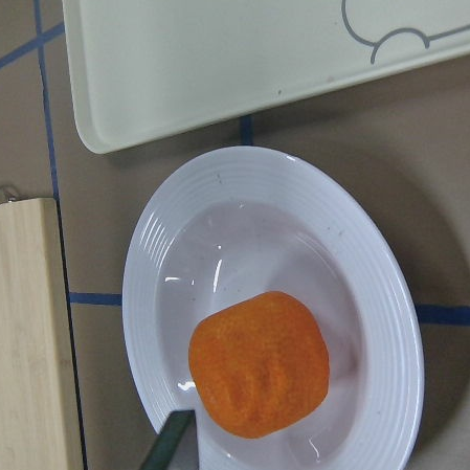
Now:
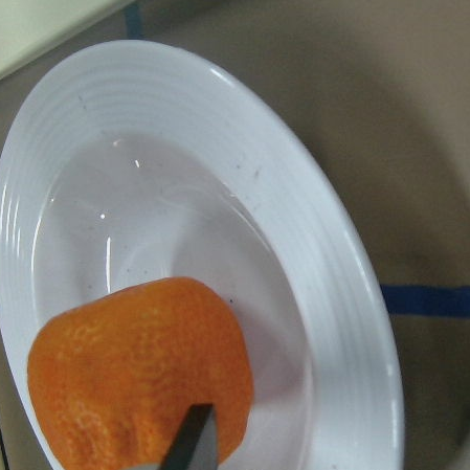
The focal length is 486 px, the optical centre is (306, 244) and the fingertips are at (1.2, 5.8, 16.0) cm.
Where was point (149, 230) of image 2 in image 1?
[247, 262]
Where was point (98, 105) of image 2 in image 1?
[231, 181]
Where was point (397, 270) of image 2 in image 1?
[419, 295]
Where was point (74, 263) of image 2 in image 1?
[187, 281]
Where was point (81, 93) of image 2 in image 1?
[219, 173]
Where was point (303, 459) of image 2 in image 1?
[359, 409]
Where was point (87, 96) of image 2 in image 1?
[223, 175]
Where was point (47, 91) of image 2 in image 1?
[192, 169]
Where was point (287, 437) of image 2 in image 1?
[346, 402]
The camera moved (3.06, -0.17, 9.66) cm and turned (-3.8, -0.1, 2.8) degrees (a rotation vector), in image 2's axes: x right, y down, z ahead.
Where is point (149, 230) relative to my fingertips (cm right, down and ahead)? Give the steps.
Same point in image 1: (247, 262)
Lens distortion: small
Corrected for the turn = (247, 262) rotated by (3.8, 0.1, -2.8) degrees = (248, 233)
Parallax in x = 248 − 149 = 99 px
Pixels from centre = 248 − 306 = -58 px
Depth = (focal length × move right − pixels from centre × move ahead) ÷ parallax = (486 × 3.06 − (-58) × 9.66) ÷ 99 = (1487.16 − (-560.28)) ÷ 99 = 2047.44 ÷ 99 = 20.7 cm
Right of the camera = (x − centre x) × depth ÷ focal length = (149 − 306) × 20.7 ÷ 486 = -6.7 cm
Down from the camera = (y − centre y) × depth ÷ focal length = (230 − 244) × 20.7 ÷ 486 = -0.6 cm
Offset = (right, down, depth) − fingertips = (-6.7, -0.6, 20.7) − (1.2, 5.8, 16.0) = (-7.9, -6.4, 4.7) cm
If I closed now, would that point be between the fingertips? no
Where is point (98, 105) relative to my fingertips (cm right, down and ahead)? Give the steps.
Same point in image 1: (231, 181)
Lens distortion: small
Corrected for the turn = (231, 181) rotated by (3.8, 0.1, -2.8) degrees = (227, 152)
Parallax in x = 227 − 98 = 129 px
Pixels from centre = 227 − 306 = -79 px
Depth = (focal length × move right − pixels from centre × move ahead) ÷ parallax = (486 × 3.06 − (-79) × 9.66) ÷ 129 = (1487.16 − (-763.14)) ÷ 129 = 2250.3 ÷ 129 = 17.4 cm
Right of the camera = (x − centre x) × depth ÷ focal length = (98 − 306) × 17.4 ÷ 486 = -7.4 cm
Down from the camera = (y − centre y) × depth ÷ focal length = (105 − 244) × 17.4 ÷ 486 = -5.0 cm
Offset = (right, down, depth) − fingertips = (-7.4, -5.0, 17.4) − (1.2, 5.8, 16.0) = (-8.6, -10.8, 1.4) cm
If I closed now, would that point be between the fingertips? no
